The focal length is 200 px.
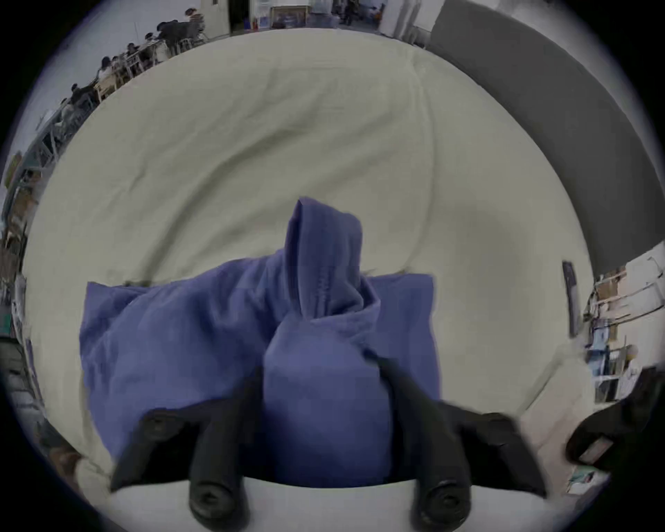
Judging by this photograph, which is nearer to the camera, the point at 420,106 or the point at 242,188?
the point at 242,188

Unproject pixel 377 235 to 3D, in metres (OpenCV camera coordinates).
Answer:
(0.035, -0.024, 0.148)

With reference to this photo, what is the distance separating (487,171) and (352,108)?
0.652 ft

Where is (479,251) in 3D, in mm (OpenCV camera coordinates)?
(139, -14, 152)

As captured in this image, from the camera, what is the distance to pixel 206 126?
6.14 inches

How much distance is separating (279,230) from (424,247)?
117mm

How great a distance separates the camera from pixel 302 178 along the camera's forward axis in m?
0.145

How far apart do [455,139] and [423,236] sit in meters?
0.186

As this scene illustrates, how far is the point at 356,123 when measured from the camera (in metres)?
0.176

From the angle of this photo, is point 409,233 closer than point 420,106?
Yes

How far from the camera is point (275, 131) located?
0.159 m

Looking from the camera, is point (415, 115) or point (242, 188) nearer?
point (242, 188)

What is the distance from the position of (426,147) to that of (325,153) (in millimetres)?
121

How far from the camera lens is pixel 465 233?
6.09 inches

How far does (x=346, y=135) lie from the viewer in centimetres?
16.7

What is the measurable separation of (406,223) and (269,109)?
19.7cm

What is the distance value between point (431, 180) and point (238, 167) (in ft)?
0.582

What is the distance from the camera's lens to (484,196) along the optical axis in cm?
17.5

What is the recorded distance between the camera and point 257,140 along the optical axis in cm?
15.2

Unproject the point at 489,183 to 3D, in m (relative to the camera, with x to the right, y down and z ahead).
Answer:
(0.205, -0.109, 0.187)

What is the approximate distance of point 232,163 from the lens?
0.142 metres
